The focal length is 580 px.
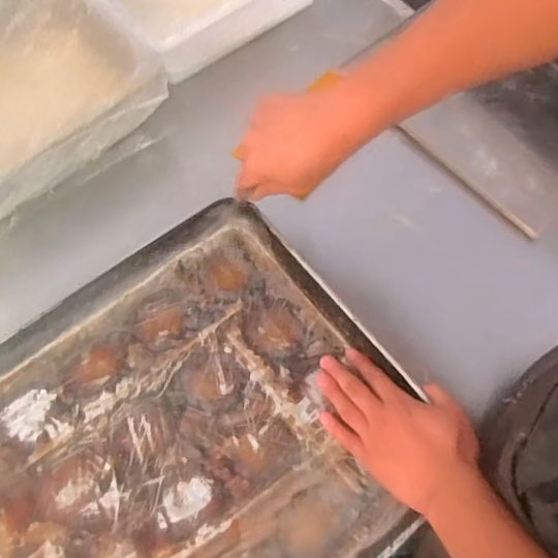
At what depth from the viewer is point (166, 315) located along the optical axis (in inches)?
26.34

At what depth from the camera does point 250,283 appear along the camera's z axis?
681mm

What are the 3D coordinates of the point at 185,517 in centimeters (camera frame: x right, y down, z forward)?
(-9.6, 24.5, 58.1)

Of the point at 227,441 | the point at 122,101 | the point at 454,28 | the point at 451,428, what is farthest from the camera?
the point at 122,101

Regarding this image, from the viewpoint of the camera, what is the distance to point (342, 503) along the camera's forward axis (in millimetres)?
596

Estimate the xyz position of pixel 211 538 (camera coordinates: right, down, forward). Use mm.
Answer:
(-69, 263, 571)

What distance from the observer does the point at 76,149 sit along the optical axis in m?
0.710

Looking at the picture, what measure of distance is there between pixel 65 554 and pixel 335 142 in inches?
18.85

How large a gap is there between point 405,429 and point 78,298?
0.375 metres

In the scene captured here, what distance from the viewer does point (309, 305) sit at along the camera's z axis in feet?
2.221

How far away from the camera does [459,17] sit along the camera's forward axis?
42.4 centimetres

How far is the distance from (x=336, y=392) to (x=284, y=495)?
121 millimetres

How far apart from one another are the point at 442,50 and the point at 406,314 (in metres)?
0.379

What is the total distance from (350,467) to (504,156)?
447 millimetres

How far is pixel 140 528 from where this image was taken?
574 mm

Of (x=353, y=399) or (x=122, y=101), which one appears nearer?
(x=353, y=399)

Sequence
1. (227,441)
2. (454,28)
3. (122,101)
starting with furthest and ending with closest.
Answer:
(122,101) > (227,441) > (454,28)

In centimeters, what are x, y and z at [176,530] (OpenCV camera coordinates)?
(-10.5, 25.6, 57.5)

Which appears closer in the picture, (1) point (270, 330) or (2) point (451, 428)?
(2) point (451, 428)

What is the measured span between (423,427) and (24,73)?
607 millimetres

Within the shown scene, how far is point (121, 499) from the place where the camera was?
1.920 ft

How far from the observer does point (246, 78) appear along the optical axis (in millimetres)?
836
